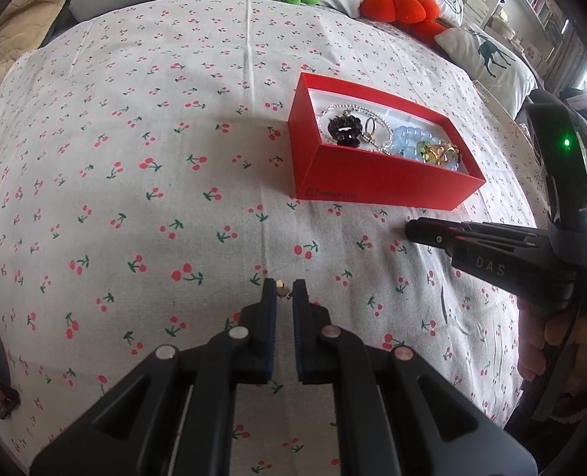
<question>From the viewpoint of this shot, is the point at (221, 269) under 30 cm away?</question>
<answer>Yes</answer>
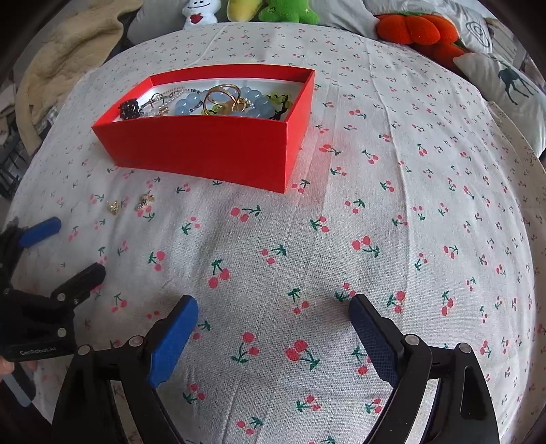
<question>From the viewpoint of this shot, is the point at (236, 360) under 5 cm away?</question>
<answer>No</answer>
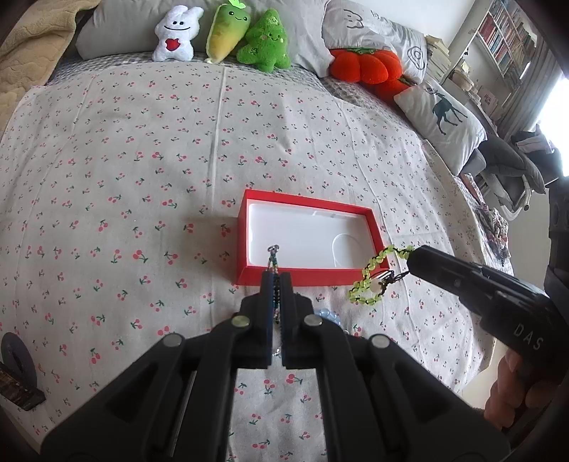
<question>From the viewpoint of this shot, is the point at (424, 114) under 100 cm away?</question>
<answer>Yes</answer>
